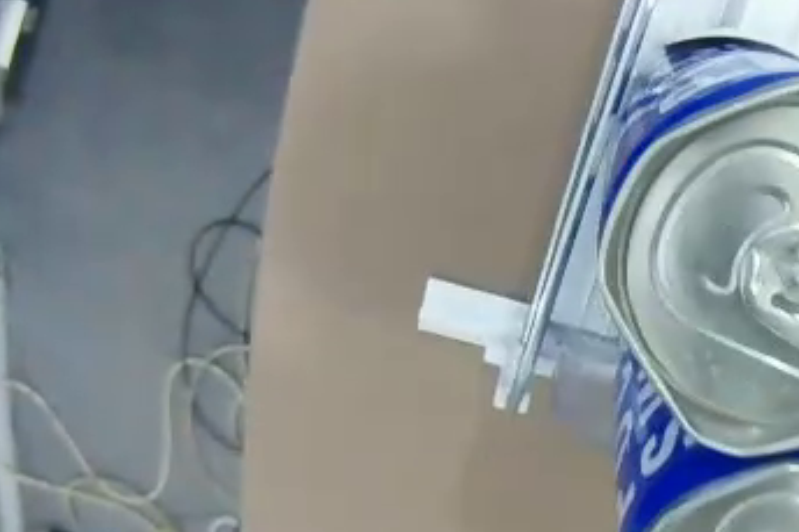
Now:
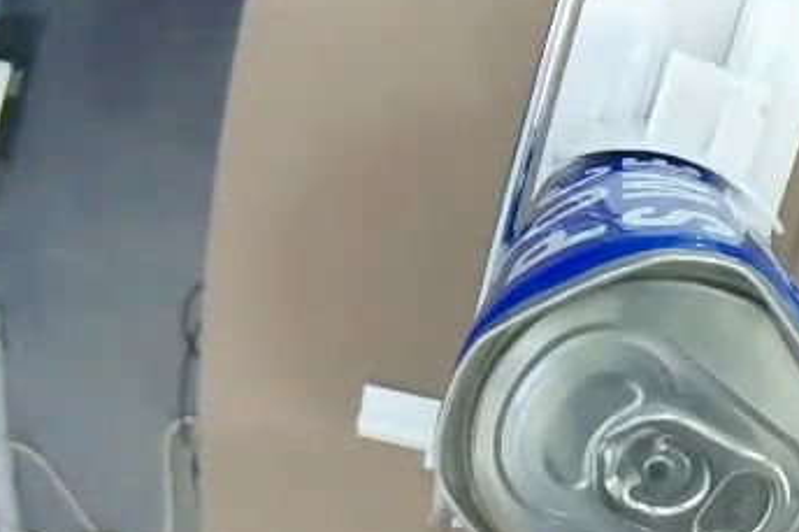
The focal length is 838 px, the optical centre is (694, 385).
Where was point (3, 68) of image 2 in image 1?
[18, 5]
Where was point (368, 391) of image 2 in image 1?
[431, 284]
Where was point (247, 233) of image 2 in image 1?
[321, 127]
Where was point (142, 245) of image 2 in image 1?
[152, 185]
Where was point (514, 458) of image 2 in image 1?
[669, 265]
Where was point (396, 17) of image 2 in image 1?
out of view
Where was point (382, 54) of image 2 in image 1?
out of view
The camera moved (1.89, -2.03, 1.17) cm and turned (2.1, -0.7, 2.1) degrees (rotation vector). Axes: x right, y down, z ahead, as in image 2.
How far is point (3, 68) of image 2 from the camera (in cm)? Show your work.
Same point in image 1: (18, 5)
Lens distortion: too large to triangulate
Depth by eye ≈ 82.9 cm
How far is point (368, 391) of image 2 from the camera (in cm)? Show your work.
Same point in image 1: (431, 284)
Lens distortion: too large to triangulate
Depth by eye ≈ 23.7 cm
